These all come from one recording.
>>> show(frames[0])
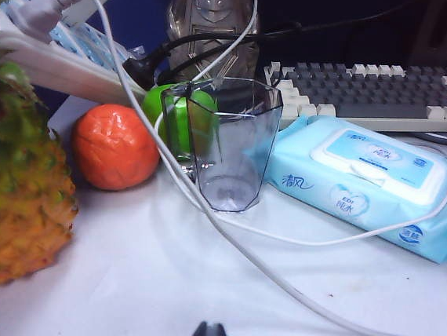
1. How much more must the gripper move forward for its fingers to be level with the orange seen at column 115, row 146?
218 mm.
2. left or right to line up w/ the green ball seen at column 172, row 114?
Left.
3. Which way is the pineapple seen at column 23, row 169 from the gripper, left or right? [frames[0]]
Left.
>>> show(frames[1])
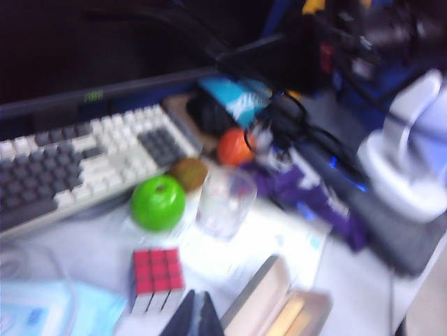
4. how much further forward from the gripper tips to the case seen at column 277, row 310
218 mm.
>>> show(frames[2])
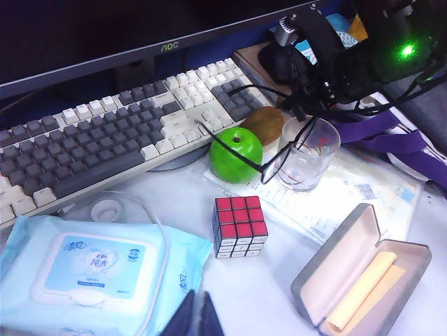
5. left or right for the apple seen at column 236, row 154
Right.
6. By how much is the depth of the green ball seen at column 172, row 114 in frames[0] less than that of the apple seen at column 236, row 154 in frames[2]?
103 mm.
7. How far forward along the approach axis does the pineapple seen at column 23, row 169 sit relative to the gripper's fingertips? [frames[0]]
124 mm.
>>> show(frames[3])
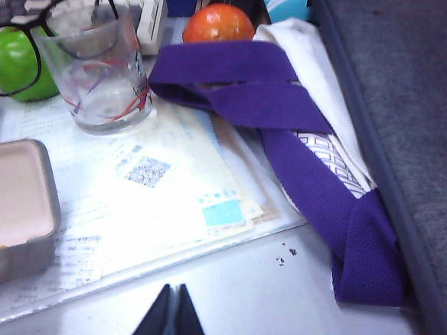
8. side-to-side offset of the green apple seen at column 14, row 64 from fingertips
Left: 181 mm.
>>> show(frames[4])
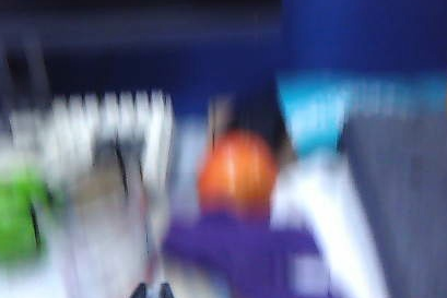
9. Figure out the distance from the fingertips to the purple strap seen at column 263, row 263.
272 mm.
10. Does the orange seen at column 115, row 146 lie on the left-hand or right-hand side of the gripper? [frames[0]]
Left.
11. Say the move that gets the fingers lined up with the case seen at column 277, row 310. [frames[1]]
Right: 72 mm and down: 296 mm.
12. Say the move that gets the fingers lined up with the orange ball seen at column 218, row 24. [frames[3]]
Right: 15 mm and up: 7 mm.
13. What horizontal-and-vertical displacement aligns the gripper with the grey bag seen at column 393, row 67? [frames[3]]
Right: 141 mm and up: 0 mm.
